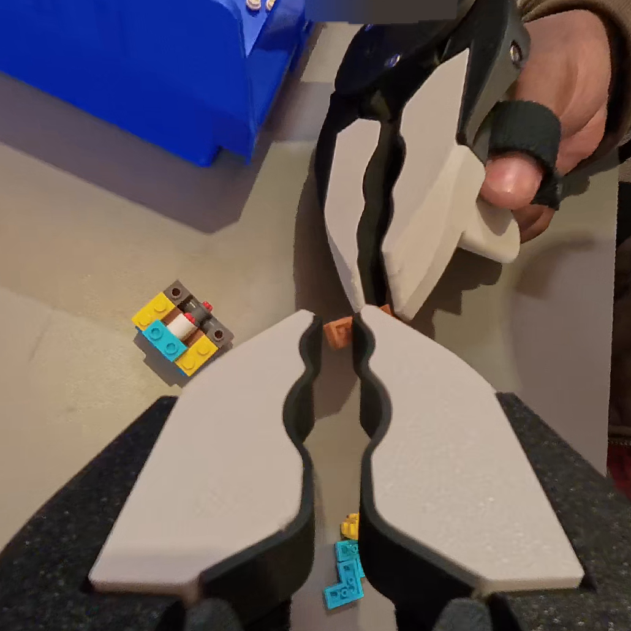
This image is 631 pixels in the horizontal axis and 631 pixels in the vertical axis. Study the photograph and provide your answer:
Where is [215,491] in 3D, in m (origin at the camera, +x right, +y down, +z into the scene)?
(-0.015, 0.027, 0.074)

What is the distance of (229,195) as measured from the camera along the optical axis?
251 mm

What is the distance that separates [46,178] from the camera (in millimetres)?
227

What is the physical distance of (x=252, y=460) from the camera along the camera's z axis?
80 mm

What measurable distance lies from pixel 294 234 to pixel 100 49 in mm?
108

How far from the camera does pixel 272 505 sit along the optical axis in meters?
0.072

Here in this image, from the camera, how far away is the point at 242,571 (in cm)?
6.4

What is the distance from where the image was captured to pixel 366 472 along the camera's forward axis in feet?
0.253

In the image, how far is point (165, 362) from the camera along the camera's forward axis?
216 millimetres

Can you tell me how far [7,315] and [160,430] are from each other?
0.501 ft

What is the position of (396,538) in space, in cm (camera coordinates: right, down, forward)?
(1.1, 3.2, 6.6)

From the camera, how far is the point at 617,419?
0.984ft

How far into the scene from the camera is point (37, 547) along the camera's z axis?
0.220ft

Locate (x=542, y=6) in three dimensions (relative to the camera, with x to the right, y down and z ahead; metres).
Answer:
(0.115, -0.153, 0.255)
